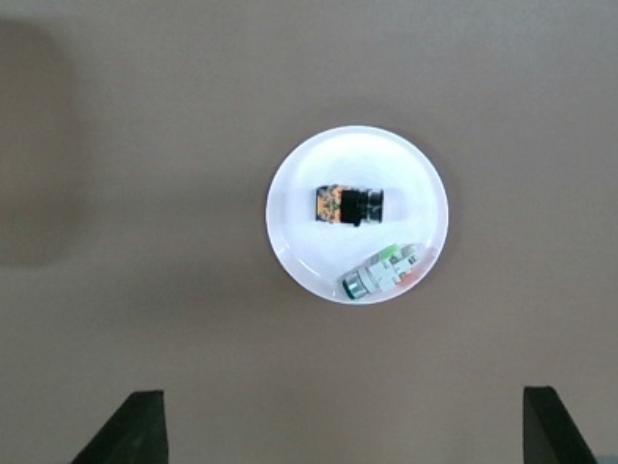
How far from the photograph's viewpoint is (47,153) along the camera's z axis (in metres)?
0.661

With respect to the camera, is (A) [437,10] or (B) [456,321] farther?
(B) [456,321]

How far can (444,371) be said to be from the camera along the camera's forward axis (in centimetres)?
66.2

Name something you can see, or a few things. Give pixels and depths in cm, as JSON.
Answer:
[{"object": "white round plate", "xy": [313, 247], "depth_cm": 64.5}]

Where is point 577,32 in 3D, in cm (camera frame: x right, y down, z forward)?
(26.5, -19.7, 56.0)

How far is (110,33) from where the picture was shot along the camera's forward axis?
62.2 centimetres

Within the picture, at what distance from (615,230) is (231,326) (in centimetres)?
41.9

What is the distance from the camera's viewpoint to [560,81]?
1.881 feet

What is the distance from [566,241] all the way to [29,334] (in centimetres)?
58.7

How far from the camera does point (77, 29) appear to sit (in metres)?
0.625

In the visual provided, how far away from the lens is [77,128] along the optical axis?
65.0cm

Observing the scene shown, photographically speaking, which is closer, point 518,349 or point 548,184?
point 548,184

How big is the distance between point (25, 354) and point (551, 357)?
57.3cm

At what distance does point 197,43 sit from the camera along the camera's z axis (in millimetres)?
613

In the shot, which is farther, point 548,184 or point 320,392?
point 320,392

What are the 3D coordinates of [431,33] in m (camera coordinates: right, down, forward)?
(0.121, -0.196, 0.580)

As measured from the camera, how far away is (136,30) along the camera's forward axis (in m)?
0.618

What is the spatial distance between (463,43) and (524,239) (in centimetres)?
21.2
